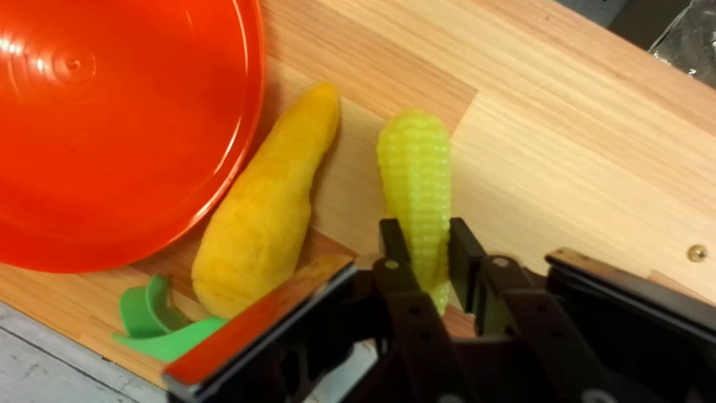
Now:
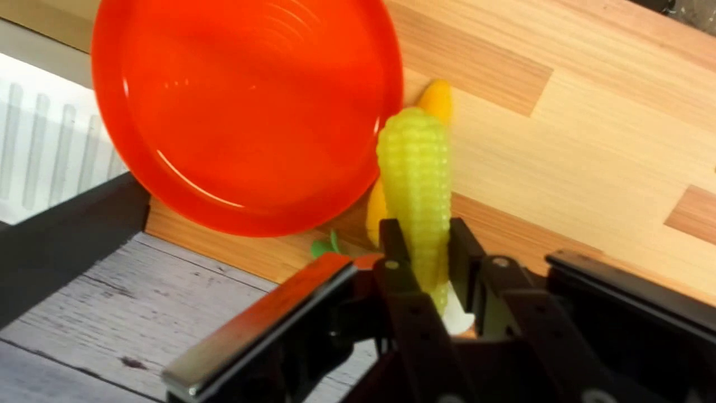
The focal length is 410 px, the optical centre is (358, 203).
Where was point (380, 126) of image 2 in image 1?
[240, 136]
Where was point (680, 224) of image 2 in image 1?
hidden
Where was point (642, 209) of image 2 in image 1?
hidden
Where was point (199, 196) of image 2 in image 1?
out of view
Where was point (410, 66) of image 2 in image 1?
[290, 63]
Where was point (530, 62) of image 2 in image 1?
[448, 78]
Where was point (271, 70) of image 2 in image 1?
[103, 42]
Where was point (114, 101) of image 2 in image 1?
out of view
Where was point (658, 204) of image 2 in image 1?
hidden
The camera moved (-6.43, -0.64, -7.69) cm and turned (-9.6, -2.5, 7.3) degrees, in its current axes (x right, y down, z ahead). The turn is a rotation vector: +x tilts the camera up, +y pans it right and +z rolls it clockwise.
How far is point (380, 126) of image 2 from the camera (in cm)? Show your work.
Match in image 1: (240, 136)
Lens distortion: small
Corrected for the turn = (240, 136) rotated by (9.6, 2.5, -7.3) degrees = (243, 79)
Disparity in x = 243 - 380 = -137 px
Pixels from centre = 243 - 358 = -115 px
Depth = (focal length * move right - pixels from centre * move ahead) / disparity = (410 * (-6.43) - (-115) * (-7.69)) / (-137) = (-2636.3 - 884.35) / (-137) = -3520.65 / (-137) = 25.7 cm
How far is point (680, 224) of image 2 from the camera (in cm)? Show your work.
Match in image 1: hidden, so can't triangulate
Depth by eye ~ 26.8 cm
